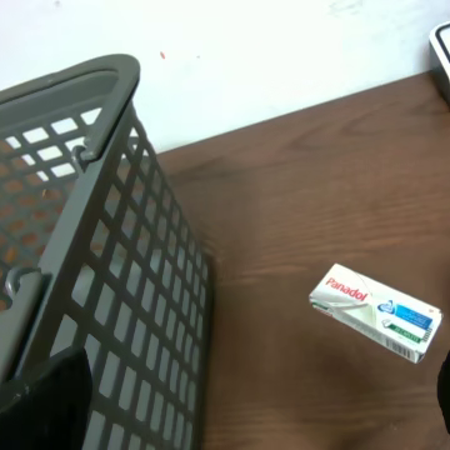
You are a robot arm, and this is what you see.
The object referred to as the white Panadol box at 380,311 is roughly 12.1 centimeters long.
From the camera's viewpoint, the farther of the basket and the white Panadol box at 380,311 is the basket.
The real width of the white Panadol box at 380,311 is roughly 5.0 centimeters.
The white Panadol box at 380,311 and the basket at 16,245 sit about 42.1 centimeters from each other.
